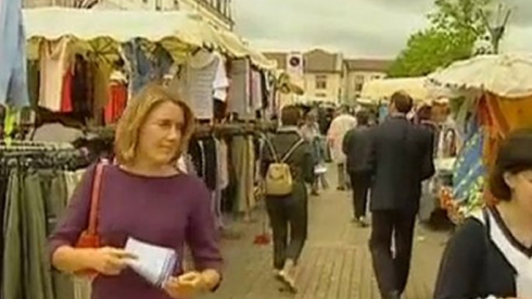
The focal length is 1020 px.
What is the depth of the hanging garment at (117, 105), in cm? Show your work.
Opposite edges: (119, 80), (110, 124)
True size ≈ 37.0 cm
Apparent size = sqrt((119 - 110)^2 + (124 - 80)^2) = 45 px
Depth = focal length * true size / apparent size = 1020 * 37.0 / 45 = 838.7 cm
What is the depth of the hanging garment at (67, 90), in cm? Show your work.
Opposite edges: (68, 68), (66, 112)
True size ≈ 36.1 cm
Apparent size = sqrt((68 - 66)^2 + (112 - 68)^2) = 44 px
Depth = focal length * true size / apparent size = 1020 * 36.1 / 44 = 836.9 cm
